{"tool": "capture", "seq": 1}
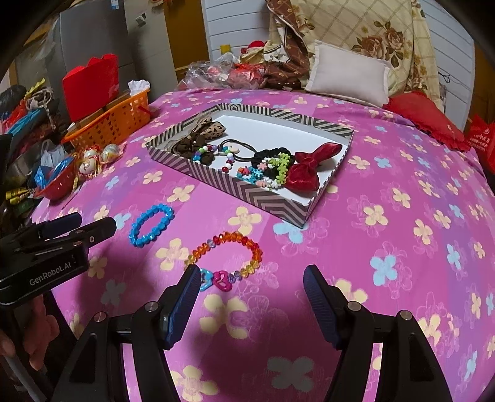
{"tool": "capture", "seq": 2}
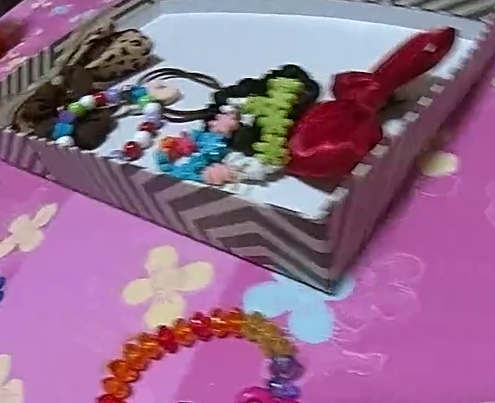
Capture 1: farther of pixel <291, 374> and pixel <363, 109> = pixel <363, 109>
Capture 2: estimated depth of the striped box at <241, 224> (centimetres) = 16
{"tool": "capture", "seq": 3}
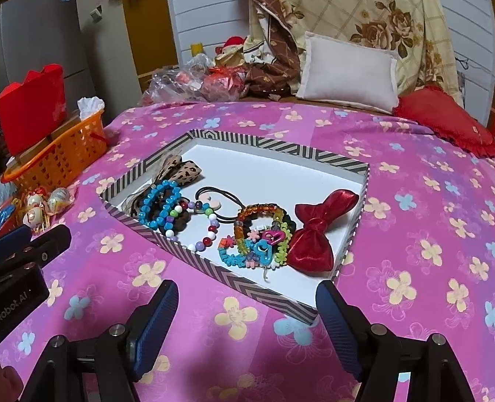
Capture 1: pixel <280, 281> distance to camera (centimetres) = 17
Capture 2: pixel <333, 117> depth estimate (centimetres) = 20
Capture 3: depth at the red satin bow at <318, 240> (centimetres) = 21
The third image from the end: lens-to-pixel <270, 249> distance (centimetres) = 19
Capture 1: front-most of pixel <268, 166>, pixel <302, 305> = pixel <302, 305>
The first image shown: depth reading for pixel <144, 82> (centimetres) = 45
